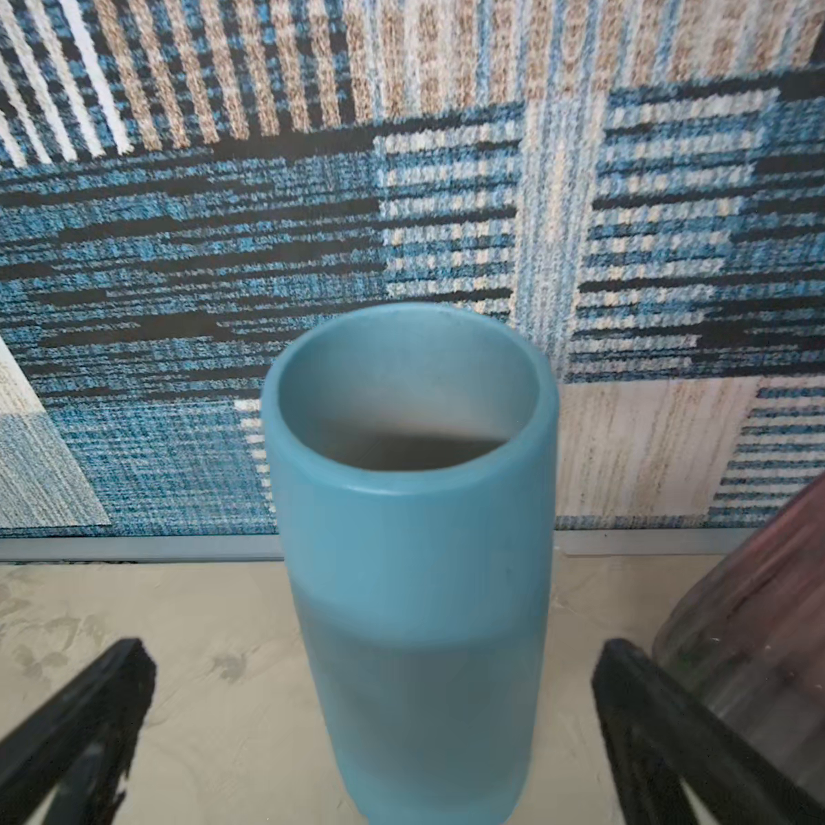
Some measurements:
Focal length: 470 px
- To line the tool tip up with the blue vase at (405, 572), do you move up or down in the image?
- Up.
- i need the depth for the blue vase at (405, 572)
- Around 99 millimetres.
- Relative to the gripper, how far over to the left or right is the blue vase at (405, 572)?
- 8 millimetres to the right.
